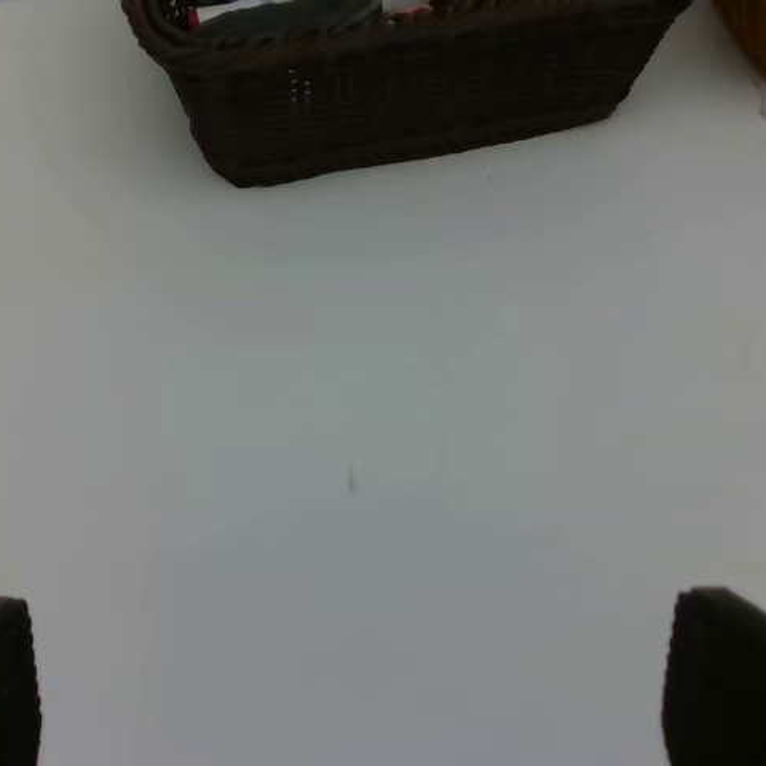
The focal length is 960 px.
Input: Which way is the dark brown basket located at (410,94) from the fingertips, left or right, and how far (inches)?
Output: Right by 1.7 inches
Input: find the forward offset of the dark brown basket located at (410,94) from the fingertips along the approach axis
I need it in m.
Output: 0.395 metres
